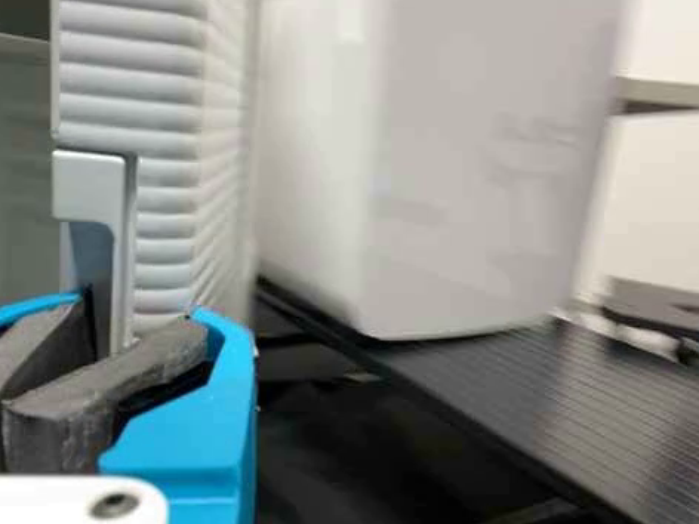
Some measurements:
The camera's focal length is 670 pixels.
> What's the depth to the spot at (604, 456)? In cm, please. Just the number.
32.2
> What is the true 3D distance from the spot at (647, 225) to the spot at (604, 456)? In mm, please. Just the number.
869
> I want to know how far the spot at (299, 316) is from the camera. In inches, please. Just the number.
19.5
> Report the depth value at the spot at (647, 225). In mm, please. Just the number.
1099
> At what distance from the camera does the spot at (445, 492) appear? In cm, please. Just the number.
52.5
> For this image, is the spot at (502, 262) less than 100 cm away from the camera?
yes
